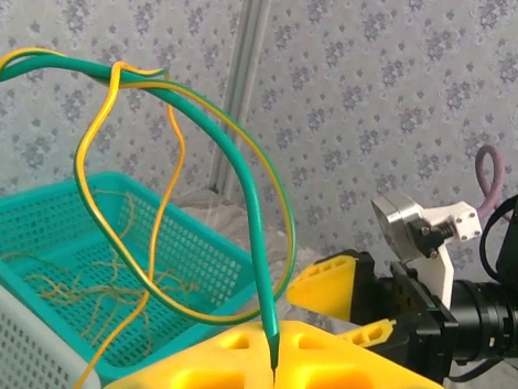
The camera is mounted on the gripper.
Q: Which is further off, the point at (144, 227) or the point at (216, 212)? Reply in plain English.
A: My answer is the point at (216, 212).
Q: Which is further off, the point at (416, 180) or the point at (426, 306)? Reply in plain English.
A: My answer is the point at (416, 180).
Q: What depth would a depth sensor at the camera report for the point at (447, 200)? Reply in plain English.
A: Estimated at 74.1 cm.
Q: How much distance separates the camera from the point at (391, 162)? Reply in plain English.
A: The depth is 78.2 cm.
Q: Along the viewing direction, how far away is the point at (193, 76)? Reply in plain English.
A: That's 81.7 cm.
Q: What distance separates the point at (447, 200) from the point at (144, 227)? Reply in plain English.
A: Roughly 51.6 cm.
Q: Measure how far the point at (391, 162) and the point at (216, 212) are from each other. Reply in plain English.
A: Somewhere around 36.2 cm.
